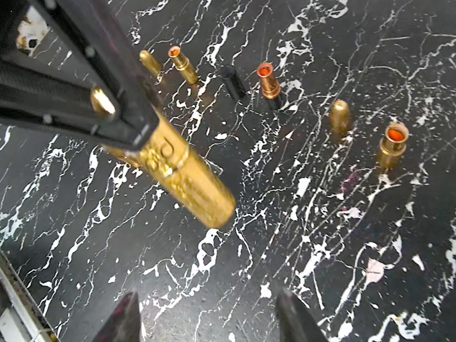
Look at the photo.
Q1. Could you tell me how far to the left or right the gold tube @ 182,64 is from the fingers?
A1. Left 0.038 m.

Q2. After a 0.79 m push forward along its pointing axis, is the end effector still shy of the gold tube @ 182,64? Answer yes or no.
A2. No.

